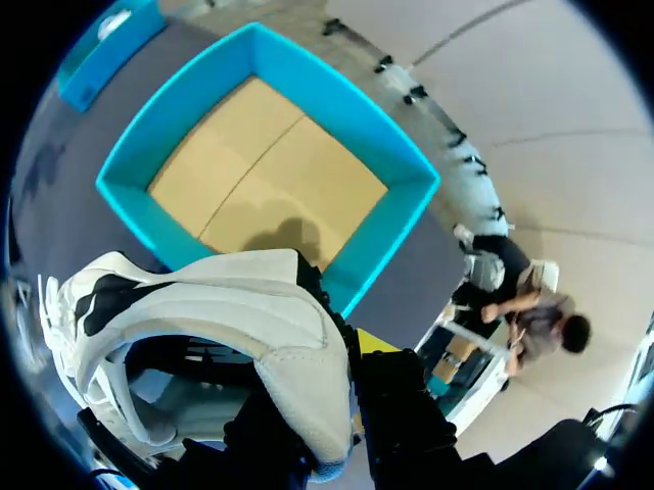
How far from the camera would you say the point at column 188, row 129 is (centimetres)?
roughly 25.2 cm
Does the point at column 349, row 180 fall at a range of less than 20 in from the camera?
yep
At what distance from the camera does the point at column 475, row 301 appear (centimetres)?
roughly 121.5 cm
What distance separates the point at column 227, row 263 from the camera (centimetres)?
roughly 11.1 cm
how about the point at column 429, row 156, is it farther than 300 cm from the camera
nope
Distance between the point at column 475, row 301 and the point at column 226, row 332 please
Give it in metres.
roughly 1.517 m
